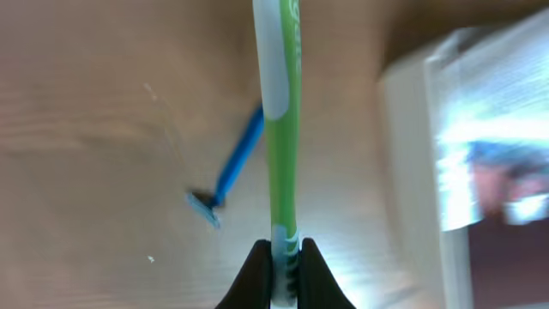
I'd like the distance from the camera to the spot at pixel x=250, y=291.
(a) 14.0cm
(b) 1.5cm
(c) 6.6cm
(d) 3.1cm

(c) 6.6cm

Give me the depth of the spot at pixel x=310, y=92.
(a) 46.2cm
(b) 77.8cm
(c) 27.4cm
(d) 16.3cm

(c) 27.4cm

I'm wondering how far the spot at pixel x=423, y=134 is from the spot at pixel x=345, y=203.
(a) 20.6cm
(b) 11.0cm
(c) 38.4cm

(b) 11.0cm

distance the spot at pixel x=250, y=291 and the spot at pixel x=351, y=113
(a) 43.5cm
(b) 13.0cm
(c) 7.1cm
(d) 23.8cm

(d) 23.8cm

I'd like the distance from the camera to the spot at pixel x=351, y=113.
(a) 13.0cm
(b) 27.7cm

(b) 27.7cm

Quick one: depth of the spot at pixel x=41, y=55?
(a) 26.3cm
(b) 17.0cm
(c) 11.0cm

(a) 26.3cm

Compare the spot at pixel x=423, y=134 with the spot at pixel x=345, y=203: which one is closer to the camera?
(a) the spot at pixel x=423, y=134
(b) the spot at pixel x=345, y=203

(a) the spot at pixel x=423, y=134

